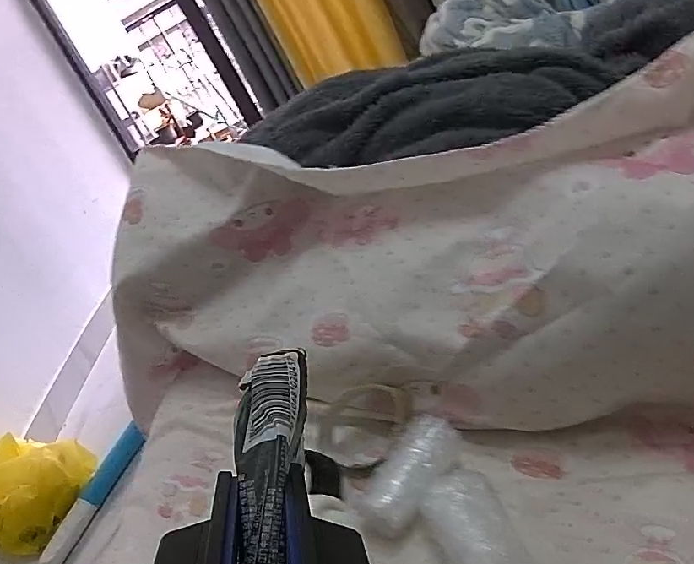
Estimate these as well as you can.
Prompt: Distance from camera to the spot at (415, 164) minus distance to the spot at (684, 244): what is it?
a. 97 mm b. 169 mm
Response: a

Prompt: How far does the spot at (504, 403) lie from the point of view of this shot?
a. 125 mm b. 252 mm c. 508 mm
Response: b

Prompt: Which one's further back, the spot at (358, 407) or the spot at (187, 269)?
a. the spot at (187, 269) b. the spot at (358, 407)
Response: a

Prompt: Next: depth of the spot at (511, 266) minus depth of the spot at (471, 518).
a. 87 mm b. 59 mm c. 40 mm
Response: c

Prompt: Distance between the spot at (504, 403) and the spot at (684, 244) please
a. 73 mm b. 121 mm
Response: b

